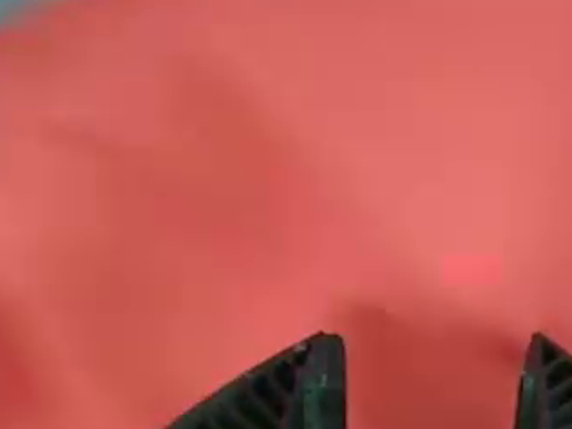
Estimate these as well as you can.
1. what is distance of the red shirt at x=352, y=100 to the camera
a. 60 millimeters
b. 158 millimeters
c. 98 millimeters
b
2. I want to know how far point x=6, y=33 is from the camera.
a. 255 millimeters
b. 157 millimeters
b
3. depth of point x=451, y=78
a. 288 millimeters
b. 158 millimeters
b
4. Distance, point x=55, y=154 to the red shirt at x=352, y=100?
a. 118 millimeters
b. 56 millimeters
c. 27 millimeters
d. 248 millimeters
b
5. What's the distance from my viewpoint to point x=373, y=75?
a. 158 millimeters
b. 261 millimeters
a
6. how far between point x=451, y=78 and point x=373, y=75
a. 27 millimeters
b. 15 millimeters
b
7. Could you estimate how far point x=194, y=286 is from the camera?
a. 256 millimeters
b. 164 millimeters
c. 400 millimeters
d. 624 millimeters
b
